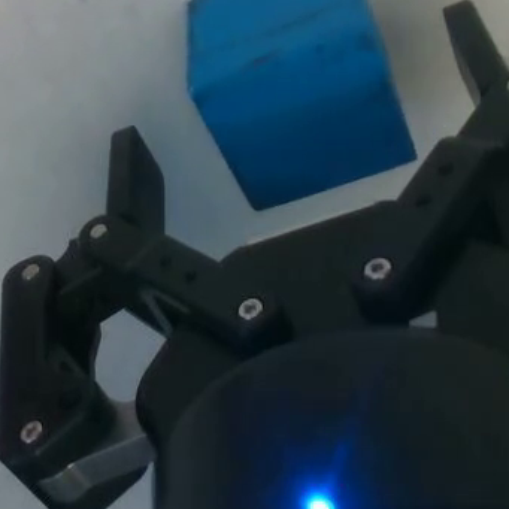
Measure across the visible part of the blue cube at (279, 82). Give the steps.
Actual size ≈ 5.0 cm
Edge pixels: (200, 111), (382, 45)
Size in pixels = √((382 − 200)² + (111 − 45)²) = 194 px
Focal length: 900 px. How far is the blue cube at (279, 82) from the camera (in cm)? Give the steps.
Distance = focal length × actual size ÷ size in pixels = 900 × 5.0 ÷ 194 = 23.2 cm
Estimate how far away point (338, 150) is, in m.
0.249
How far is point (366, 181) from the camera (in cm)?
32.4
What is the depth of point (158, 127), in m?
0.308
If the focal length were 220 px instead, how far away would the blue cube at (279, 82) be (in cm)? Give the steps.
Distance = focal length × actual size ÷ size in pixels = 220 × 5.0 ÷ 194 = 5.7 cm
